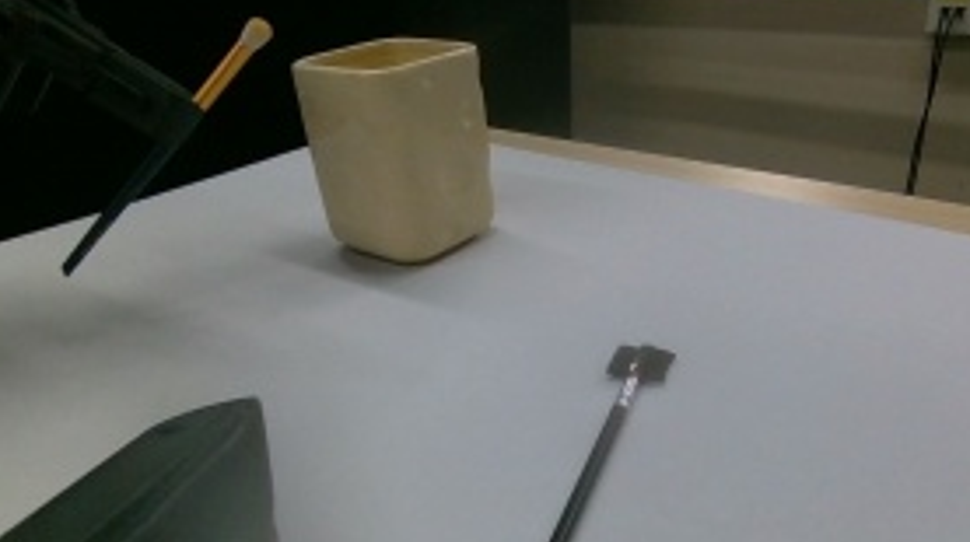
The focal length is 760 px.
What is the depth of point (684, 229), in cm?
45.8
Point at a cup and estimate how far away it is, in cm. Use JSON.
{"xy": [386, 89], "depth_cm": 38.3}
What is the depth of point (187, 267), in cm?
46.3
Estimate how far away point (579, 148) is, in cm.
68.8
